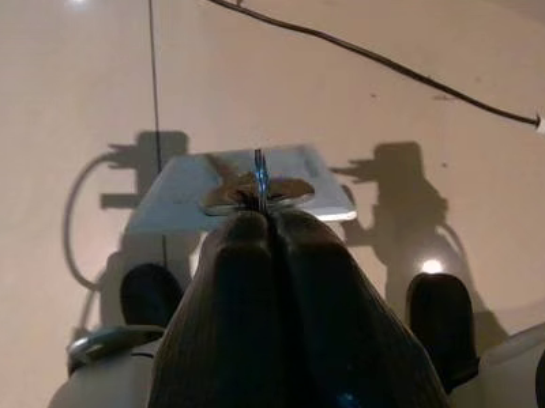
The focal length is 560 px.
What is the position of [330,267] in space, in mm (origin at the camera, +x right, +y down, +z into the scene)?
(7, 8, 74)

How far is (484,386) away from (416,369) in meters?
0.48

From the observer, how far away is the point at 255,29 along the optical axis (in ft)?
2.10

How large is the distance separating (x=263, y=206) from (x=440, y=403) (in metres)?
0.05

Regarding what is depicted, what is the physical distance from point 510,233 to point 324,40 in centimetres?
32.6

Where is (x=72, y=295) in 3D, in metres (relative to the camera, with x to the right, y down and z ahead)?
(-0.216, 0.100, 0.589)

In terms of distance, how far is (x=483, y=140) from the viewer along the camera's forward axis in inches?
27.55

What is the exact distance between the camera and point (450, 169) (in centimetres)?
69.0

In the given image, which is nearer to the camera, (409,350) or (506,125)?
(409,350)

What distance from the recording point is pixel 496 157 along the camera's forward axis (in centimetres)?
70.3

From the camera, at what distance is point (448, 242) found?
68.6cm

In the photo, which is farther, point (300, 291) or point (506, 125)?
point (506, 125)

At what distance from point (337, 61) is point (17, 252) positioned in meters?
0.42

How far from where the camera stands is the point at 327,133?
65.7 cm

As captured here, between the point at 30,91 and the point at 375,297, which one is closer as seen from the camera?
the point at 375,297

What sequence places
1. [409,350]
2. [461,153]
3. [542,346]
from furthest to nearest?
[461,153]
[542,346]
[409,350]

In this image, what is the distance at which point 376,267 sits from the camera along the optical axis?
2.184 ft

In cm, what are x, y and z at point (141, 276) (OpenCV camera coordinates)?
(-14.4, 8.0, 60.0)

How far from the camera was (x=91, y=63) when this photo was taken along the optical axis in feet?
1.97

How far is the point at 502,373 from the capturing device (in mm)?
449

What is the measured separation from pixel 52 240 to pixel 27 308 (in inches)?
3.01

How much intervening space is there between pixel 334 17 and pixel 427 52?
12.4cm

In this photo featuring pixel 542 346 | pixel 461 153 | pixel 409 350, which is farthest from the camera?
pixel 461 153
